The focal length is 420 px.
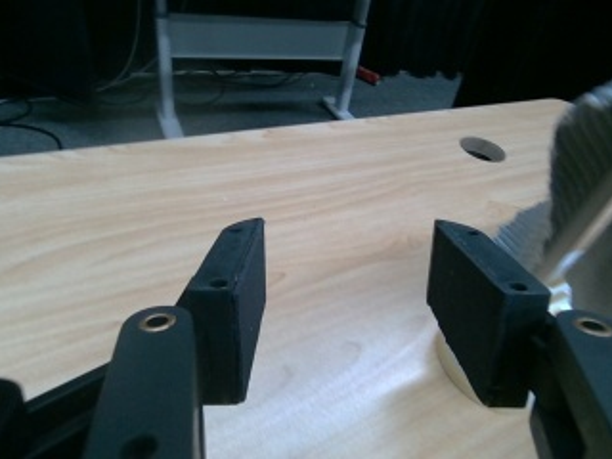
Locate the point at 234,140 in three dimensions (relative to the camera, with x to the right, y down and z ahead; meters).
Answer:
(-0.065, -0.080, 0.375)

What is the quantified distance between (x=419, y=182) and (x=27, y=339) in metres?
0.31

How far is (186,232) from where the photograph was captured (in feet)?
0.92

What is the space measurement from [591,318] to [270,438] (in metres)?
0.16

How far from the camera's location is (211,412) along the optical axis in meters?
0.20

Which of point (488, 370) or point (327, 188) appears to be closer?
point (488, 370)

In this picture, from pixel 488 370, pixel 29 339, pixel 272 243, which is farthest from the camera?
pixel 272 243

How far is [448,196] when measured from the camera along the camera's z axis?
1.191ft

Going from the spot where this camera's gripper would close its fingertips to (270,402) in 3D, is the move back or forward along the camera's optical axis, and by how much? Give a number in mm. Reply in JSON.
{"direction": "forward", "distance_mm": 91}

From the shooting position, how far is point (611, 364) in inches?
2.26

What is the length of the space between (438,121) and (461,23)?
7.092ft

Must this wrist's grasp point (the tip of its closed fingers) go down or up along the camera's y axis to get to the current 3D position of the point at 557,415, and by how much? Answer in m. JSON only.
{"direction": "down", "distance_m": 0.022}

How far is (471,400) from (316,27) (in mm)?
1597

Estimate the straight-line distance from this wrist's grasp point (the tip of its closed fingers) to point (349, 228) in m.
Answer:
0.20

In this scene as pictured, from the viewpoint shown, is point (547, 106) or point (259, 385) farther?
point (547, 106)

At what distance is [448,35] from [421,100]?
18.11 inches

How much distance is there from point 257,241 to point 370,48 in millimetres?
2251

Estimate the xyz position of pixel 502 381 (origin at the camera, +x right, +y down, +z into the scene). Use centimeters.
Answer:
(3.6, 2.8, 7.6)

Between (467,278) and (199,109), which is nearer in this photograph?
(467,278)

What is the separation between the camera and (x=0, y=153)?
1.28 m

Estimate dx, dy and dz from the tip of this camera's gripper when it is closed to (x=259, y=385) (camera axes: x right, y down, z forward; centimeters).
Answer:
(-3.4, 7.1, 9.6)

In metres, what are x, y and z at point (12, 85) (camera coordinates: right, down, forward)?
(-1.078, -0.531, 1.519)

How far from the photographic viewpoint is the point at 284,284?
0.855ft

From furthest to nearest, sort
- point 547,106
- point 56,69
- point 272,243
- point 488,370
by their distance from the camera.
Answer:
point 56,69 > point 547,106 > point 272,243 > point 488,370

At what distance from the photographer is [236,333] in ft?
0.25

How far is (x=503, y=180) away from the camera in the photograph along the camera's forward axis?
39.6cm

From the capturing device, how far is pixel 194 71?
1856 millimetres
